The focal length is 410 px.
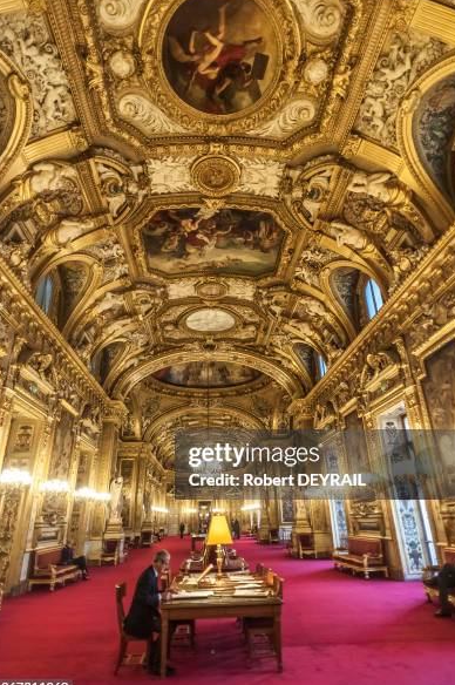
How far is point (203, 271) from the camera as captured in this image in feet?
45.7

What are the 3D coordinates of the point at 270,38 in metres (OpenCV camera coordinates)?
(0.73, -5.20, 7.11)

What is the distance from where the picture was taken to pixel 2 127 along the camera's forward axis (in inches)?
293

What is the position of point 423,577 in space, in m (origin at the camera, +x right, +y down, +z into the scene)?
(3.61, 4.32, 7.57)

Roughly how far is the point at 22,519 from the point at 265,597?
289 inches

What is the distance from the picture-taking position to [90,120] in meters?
8.08

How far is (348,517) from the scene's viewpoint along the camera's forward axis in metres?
13.0

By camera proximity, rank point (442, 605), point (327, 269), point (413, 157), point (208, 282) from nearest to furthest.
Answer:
point (442, 605), point (413, 157), point (327, 269), point (208, 282)

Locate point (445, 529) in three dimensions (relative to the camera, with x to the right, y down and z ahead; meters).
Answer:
(4.06, 3.49, 7.68)

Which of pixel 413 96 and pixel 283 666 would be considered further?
pixel 413 96

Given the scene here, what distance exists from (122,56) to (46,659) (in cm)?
895

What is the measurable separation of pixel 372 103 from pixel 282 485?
22.5m

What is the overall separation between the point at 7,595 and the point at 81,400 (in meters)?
6.38

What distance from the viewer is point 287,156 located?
917 cm

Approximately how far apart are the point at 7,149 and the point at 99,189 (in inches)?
87.7

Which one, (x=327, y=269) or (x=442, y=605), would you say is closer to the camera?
(x=442, y=605)

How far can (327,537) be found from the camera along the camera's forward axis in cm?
1618

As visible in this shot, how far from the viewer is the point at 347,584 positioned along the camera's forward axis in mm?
9775

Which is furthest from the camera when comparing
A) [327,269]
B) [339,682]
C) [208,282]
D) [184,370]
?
[184,370]

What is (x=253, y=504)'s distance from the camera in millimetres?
40112

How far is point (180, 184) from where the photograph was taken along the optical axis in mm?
10085

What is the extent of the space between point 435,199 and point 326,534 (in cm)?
1319

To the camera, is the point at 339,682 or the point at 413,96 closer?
the point at 339,682
